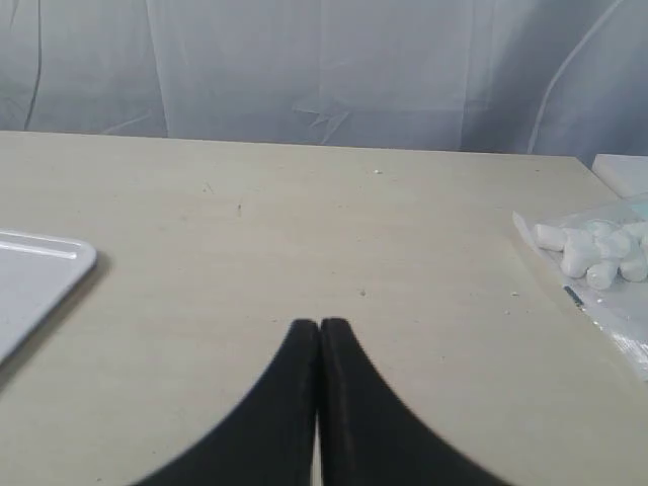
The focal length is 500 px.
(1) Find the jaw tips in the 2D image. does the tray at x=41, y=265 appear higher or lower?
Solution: Higher.
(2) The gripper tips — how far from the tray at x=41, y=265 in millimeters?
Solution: Approximately 390 millimeters.
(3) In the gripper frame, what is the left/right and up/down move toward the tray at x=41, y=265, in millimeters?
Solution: Left: 236 millimeters / down: 112 millimeters.
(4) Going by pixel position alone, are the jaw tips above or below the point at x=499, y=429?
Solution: Above.
